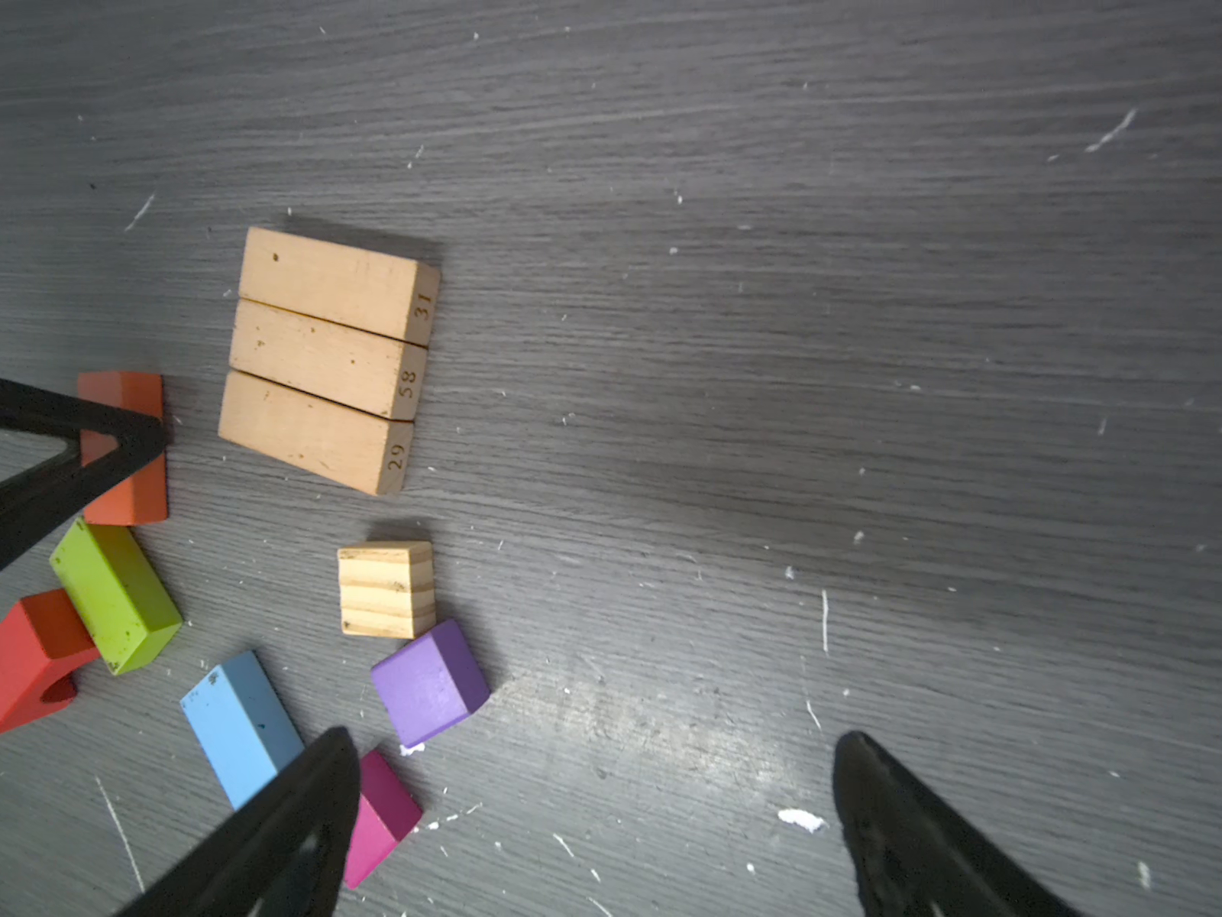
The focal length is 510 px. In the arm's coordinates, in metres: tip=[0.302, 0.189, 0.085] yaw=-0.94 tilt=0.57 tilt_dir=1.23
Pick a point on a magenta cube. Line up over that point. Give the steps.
Magenta cube: pixel (391, 813)
Spot straight below the gripper: (670, 628)
Gap right in the image: about -0.098 m
Gap up in the image: about -0.068 m
Image right, in the arm's axes = (cos(yaw), sin(yaw)) = (cos(-0.94), sin(-0.94)) = (0.590, -0.808)
Image up, in the arm's axes = (-sin(yaw), cos(yaw)) = (0.808, 0.590)
Move = gap right * image right + gap up * image up = -0.098 * (0.590, -0.808) + (-0.068) * (0.808, 0.590) = (-0.113, 0.039) m
Target = tip + move = (0.302, 0.189) + (-0.113, 0.039) = (0.189, 0.228) m
Distance to move = sqrt((-0.113)^2 + 0.039^2) = 0.120 m
Lined up before the move (within 0.02 m)? 0.120 >= 0.02, so no
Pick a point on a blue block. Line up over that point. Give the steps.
Blue block: pixel (243, 727)
Spot straight below the gripper: (670, 628)
Gap right in the image: about -0.161 m
Gap up in the image: about -0.046 m
Image right, in the arm's axes = (cos(yaw), sin(yaw)) = (cos(-0.94), sin(-0.94)) = (0.590, -0.808)
Image up, in the arm's axes = (-sin(yaw), cos(yaw)) = (0.808, 0.590)
Move = gap right * image right + gap up * image up = -0.161 * (0.590, -0.808) + (-0.046) * (0.808, 0.590) = (-0.132, 0.103) m
Target = tip + move = (0.302, 0.189) + (-0.132, 0.103) = (0.170, 0.292) m
Distance to move = sqrt((-0.132)^2 + 0.103^2) = 0.167 m
Lined up before the move (within 0.02 m)? 0.167 >= 0.02, so no
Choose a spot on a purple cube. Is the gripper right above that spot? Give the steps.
Purple cube: pixel (426, 679)
Spot straight below the gripper: (670, 628)
Gap right in the image: about -0.078 m
Gap up in the image: about -0.019 m
Image right, in the arm's axes = (cos(yaw), sin(yaw)) = (cos(-0.94), sin(-0.94)) = (0.590, -0.808)
Image up, in the arm's axes = (-sin(yaw), cos(yaw)) = (0.808, 0.590)
Move = gap right * image right + gap up * image up = -0.078 * (0.590, -0.808) + (-0.019) * (0.808, 0.590) = (-0.061, 0.052) m
Target = tip + move = (0.302, 0.189) + (-0.061, 0.052) = (0.241, 0.241) m
Distance to move = sqrt((-0.061)^2 + 0.052^2) = 0.080 m
Lined up (within 0.02 m)? 0.080 >= 0.02, so no
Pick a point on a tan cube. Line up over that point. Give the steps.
Tan cube: pixel (386, 571)
Spot straight below the gripper: (670, 628)
Gap right in the image: about -0.095 m
Gap up in the image: about 0.014 m
Image right, in the arm's axes = (cos(yaw), sin(yaw)) = (cos(-0.94), sin(-0.94)) = (0.590, -0.808)
Image up, in the arm's axes = (-sin(yaw), cos(yaw)) = (0.808, 0.590)
Move = gap right * image right + gap up * image up = -0.095 * (0.590, -0.808) + 0.014 * (0.808, 0.590) = (-0.045, 0.085) m
Target = tip + move = (0.302, 0.189) + (-0.045, 0.085) = (0.257, 0.274) m
Distance to move = sqrt((-0.045)^2 + 0.085^2) = 0.096 m
Lined up before the move (within 0.02 m)? 0.096 >= 0.02, so no
